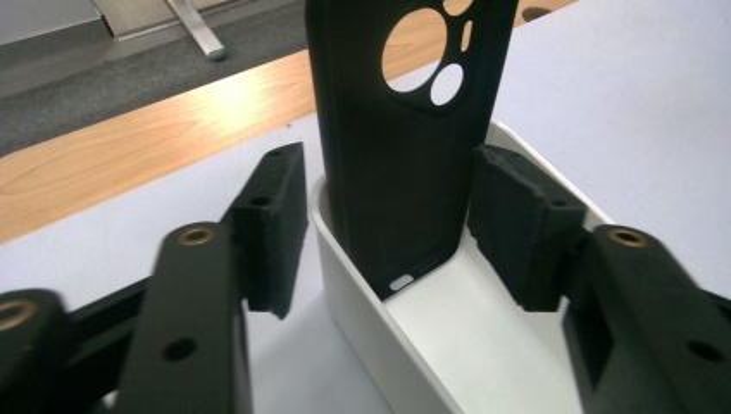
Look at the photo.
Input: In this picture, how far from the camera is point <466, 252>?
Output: 22.7 centimetres, roughly.
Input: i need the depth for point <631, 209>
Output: That's 26.6 centimetres.
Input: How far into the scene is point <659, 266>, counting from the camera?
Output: The depth is 6.9 centimetres.
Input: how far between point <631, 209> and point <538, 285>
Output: About 23.3 centimetres apart.
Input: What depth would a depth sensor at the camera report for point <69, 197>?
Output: I'd estimate 26.0 centimetres.
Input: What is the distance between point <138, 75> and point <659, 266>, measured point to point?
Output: Looks like 154.1 centimetres.
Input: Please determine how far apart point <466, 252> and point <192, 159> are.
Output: It's about 21.3 centimetres.
